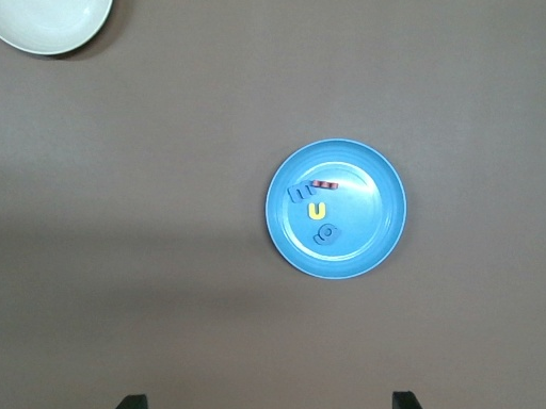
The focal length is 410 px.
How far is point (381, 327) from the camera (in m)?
0.629
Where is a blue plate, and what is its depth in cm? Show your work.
Position in the image: (335, 201)
Edge pixels: (335, 138), (335, 278)
Size in the image = 278 - 138 = 140 px
Actual size ≈ 19.7 cm
Distance from the camera = focal length * actual size / size in the image = 410 * 19.7 / 140 = 57.7 cm
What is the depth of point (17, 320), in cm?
63.5
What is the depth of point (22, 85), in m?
0.583
